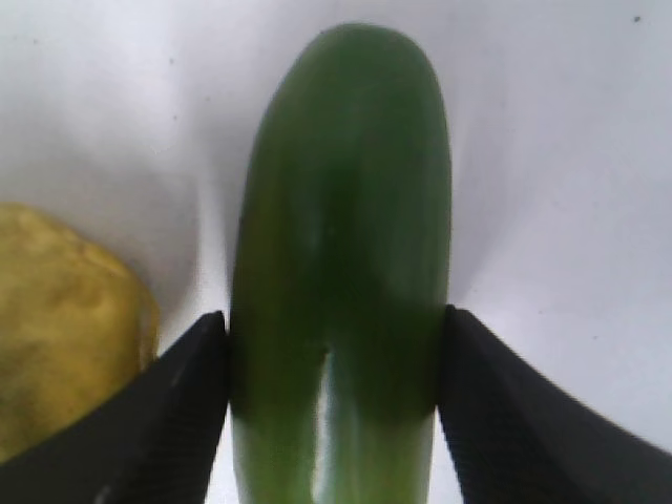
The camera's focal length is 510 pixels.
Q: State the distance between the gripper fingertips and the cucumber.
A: approx 1.4 inches
